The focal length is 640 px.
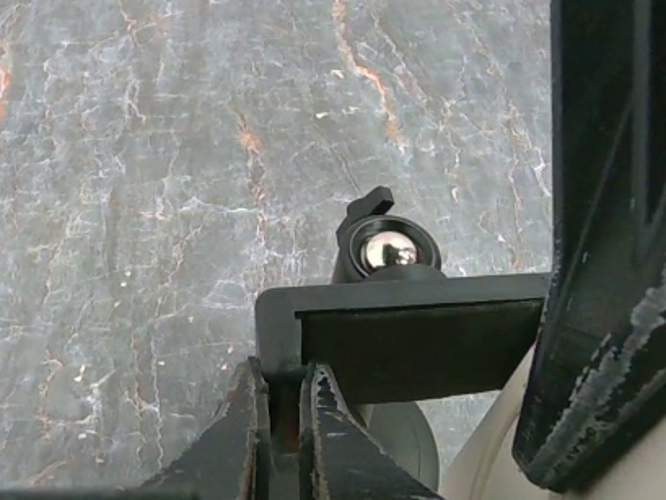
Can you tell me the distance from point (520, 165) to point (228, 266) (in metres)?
0.213

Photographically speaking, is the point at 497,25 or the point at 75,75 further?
the point at 497,25

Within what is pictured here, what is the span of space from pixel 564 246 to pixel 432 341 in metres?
0.061

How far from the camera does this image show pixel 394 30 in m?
0.521

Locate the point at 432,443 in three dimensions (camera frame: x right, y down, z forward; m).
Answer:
(0.049, 0.095, 0.311)

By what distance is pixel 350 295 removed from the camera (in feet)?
0.463

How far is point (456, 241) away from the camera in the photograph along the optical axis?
0.400 meters

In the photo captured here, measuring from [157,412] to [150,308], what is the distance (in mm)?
62

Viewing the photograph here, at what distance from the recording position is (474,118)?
46.9 cm

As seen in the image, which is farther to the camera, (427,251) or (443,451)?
(443,451)

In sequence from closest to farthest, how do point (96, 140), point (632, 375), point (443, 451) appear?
point (632, 375) → point (443, 451) → point (96, 140)

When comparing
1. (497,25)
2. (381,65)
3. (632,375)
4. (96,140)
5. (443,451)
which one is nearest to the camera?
(632,375)

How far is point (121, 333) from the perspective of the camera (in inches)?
13.26

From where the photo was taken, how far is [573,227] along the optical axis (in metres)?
0.090

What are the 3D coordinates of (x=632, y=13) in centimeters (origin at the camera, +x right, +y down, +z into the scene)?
(4.0, -3.1, 8.9)

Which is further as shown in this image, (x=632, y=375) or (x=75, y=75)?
(x=75, y=75)

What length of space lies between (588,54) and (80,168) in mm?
368

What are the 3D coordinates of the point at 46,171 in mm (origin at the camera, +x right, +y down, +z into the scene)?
(-181, -49, 397)

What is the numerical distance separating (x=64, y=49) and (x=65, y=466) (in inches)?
12.36

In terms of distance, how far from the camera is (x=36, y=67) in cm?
45.2

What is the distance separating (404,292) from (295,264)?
0.236m

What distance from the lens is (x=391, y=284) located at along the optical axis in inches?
5.69

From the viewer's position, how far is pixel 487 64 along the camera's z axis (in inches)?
20.02
